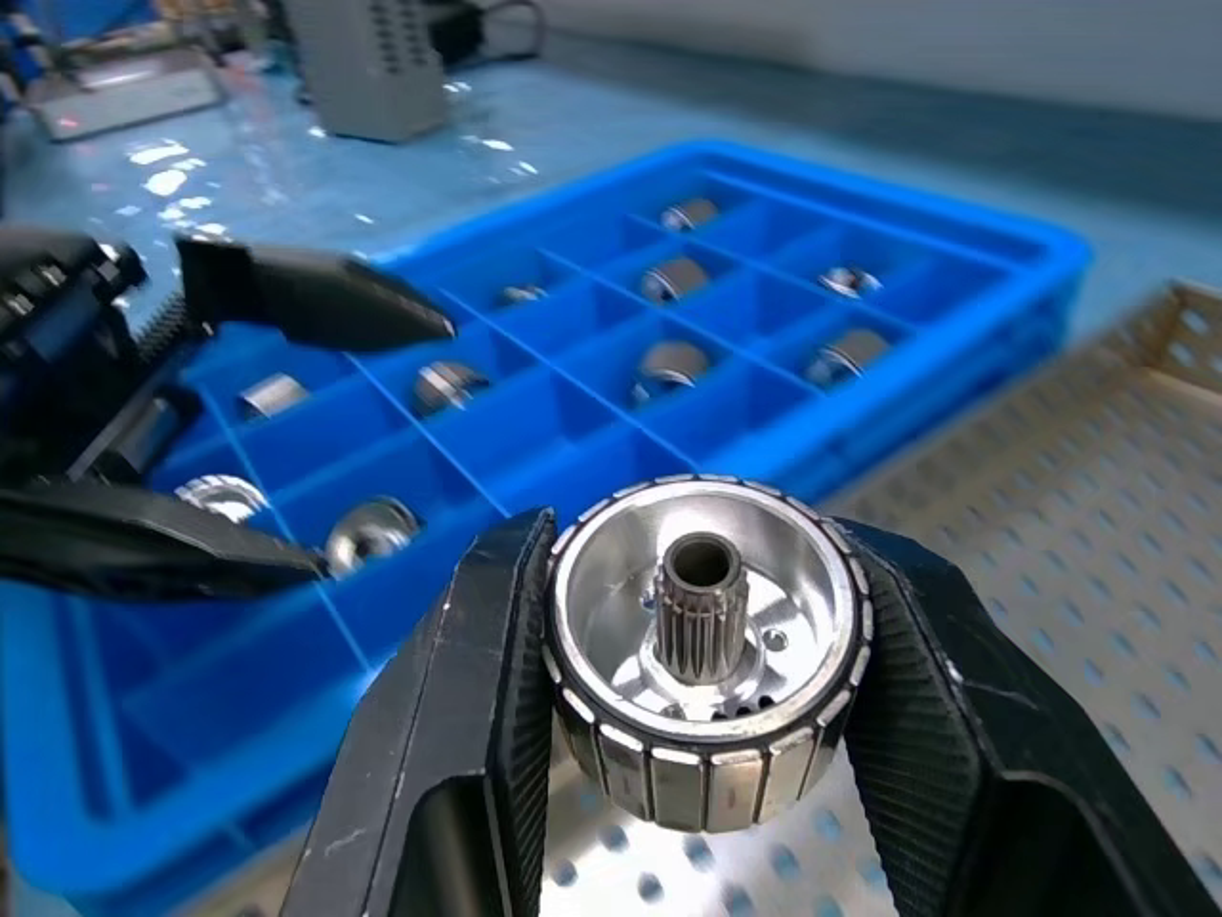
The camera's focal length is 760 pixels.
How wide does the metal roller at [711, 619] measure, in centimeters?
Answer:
about 3.3 centimeters
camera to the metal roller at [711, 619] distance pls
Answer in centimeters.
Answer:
about 7.7 centimeters
